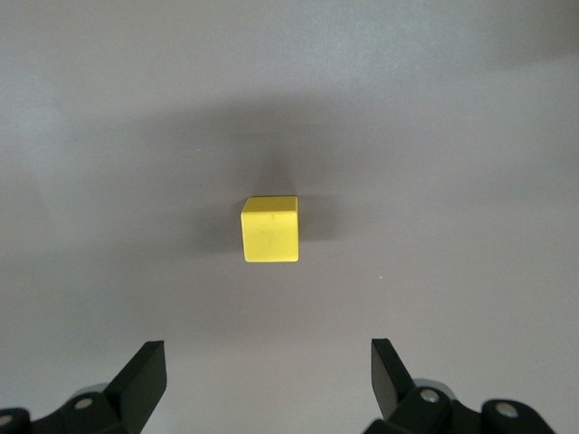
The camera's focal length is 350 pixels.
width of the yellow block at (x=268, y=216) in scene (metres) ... 0.05
